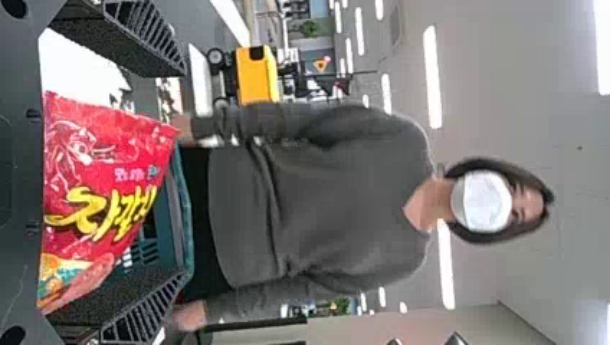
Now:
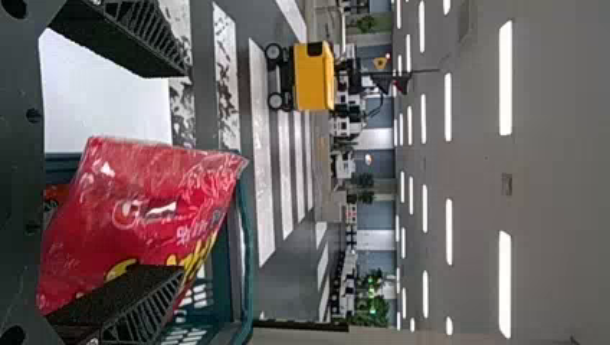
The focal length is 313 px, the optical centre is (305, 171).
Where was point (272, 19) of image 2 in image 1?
[212, 25]
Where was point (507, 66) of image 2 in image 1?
[433, 66]
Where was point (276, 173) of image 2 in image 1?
hidden
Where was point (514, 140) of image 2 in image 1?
[444, 131]
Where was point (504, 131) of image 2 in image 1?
[435, 125]
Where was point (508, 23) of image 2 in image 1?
[430, 28]
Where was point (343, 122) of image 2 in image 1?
hidden
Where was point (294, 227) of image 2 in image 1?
hidden
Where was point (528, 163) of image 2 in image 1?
[456, 151]
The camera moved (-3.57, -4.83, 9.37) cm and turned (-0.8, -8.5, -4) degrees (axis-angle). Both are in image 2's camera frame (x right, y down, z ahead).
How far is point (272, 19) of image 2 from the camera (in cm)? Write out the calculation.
Same point in image 1: (212, 25)
Lens distortion: small
Corrected for the turn = (212, 25) rotated by (0.8, 8.5, 4) degrees = (270, 20)
Shift in x = 270 - 272 = -2 px, too small to triangulate
Depth by eye: about 378.0 cm
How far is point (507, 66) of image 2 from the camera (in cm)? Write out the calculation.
Same point in image 1: (433, 66)
Lens distortion: small
Corrected for the turn = (433, 66) rotated by (0.8, 8.5, 4) degrees = (500, 64)
Shift in x = 500 - 507 = -7 px, too small to triangulate
Depth by eye: about 347.3 cm
